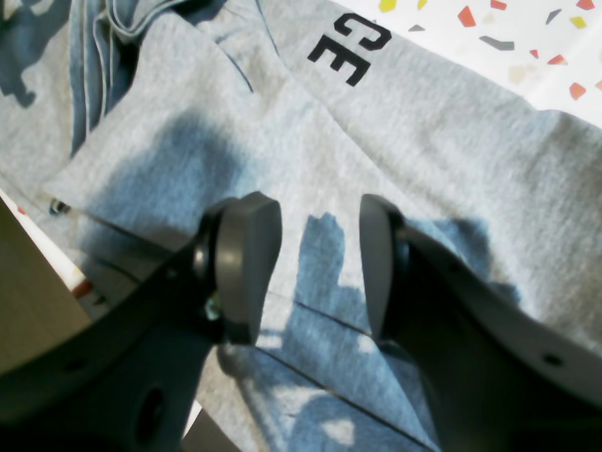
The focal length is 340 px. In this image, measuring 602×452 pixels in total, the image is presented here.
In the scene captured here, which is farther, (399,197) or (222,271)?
(399,197)

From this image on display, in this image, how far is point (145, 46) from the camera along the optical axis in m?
0.227

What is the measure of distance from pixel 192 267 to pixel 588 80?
0.745 feet

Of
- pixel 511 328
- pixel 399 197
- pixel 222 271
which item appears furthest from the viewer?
pixel 399 197

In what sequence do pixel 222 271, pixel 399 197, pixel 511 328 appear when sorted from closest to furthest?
1. pixel 511 328
2. pixel 222 271
3. pixel 399 197

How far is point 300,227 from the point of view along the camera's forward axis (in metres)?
0.193

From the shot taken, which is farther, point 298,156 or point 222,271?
point 298,156

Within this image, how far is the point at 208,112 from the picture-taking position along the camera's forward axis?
21.0 centimetres

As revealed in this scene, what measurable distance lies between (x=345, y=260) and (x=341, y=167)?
0.052m

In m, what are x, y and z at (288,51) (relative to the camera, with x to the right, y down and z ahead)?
(-0.008, -0.112, 0.221)

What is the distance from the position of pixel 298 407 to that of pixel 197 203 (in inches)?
4.89

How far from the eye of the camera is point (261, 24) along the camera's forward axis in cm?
22.7

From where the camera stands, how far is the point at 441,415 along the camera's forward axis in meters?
0.075

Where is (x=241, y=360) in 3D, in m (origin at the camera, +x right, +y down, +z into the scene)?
(-0.032, 0.072, 0.184)

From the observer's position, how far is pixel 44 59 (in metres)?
0.247

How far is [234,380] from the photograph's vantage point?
0.182 metres

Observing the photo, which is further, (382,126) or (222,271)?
(382,126)

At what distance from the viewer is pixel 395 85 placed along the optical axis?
20.2 cm

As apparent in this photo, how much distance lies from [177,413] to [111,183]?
0.177 metres

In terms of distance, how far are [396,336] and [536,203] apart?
0.133 metres

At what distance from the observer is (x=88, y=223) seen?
0.213m

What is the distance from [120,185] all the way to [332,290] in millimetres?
143

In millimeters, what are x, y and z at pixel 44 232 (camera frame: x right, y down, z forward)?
(-164, 4, 222)
